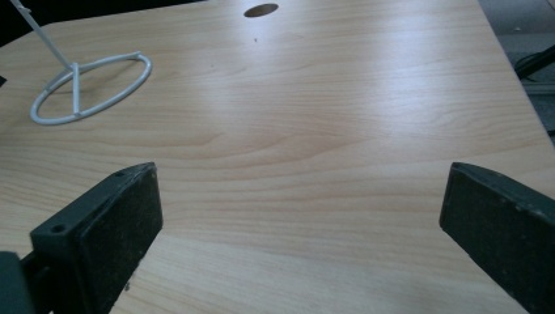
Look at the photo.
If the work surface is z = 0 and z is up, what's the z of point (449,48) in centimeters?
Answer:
0.0 centimeters.
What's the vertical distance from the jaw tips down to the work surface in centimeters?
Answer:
4.5 centimeters.
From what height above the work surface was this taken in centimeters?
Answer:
12.9 centimeters.
